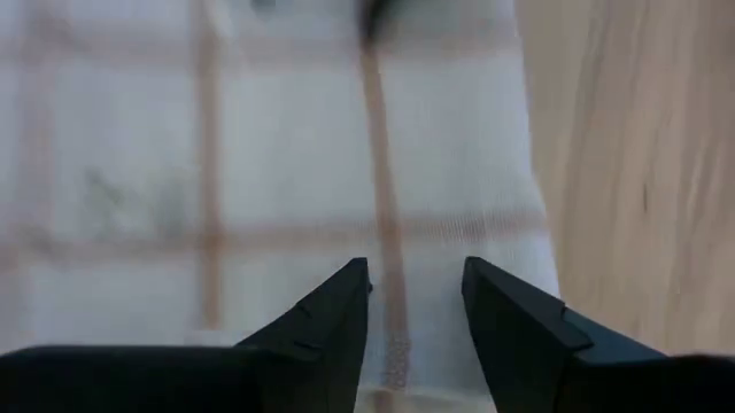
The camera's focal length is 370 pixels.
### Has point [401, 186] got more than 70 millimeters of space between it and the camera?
Yep

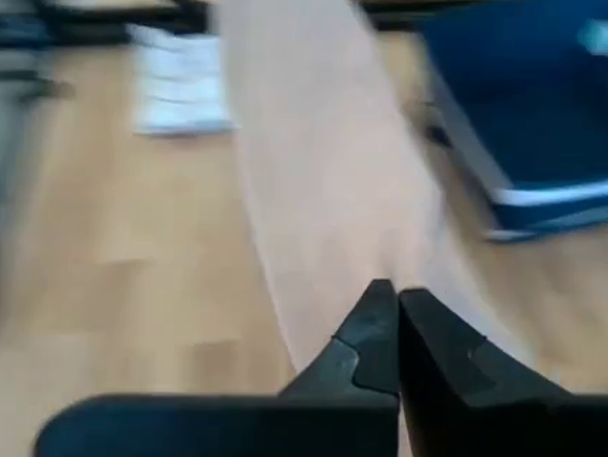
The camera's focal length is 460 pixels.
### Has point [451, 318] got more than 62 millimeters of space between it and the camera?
Yep

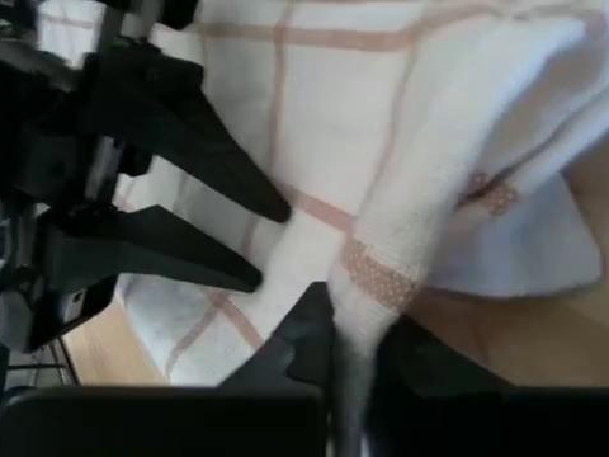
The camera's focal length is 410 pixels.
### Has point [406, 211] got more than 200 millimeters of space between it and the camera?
Nope

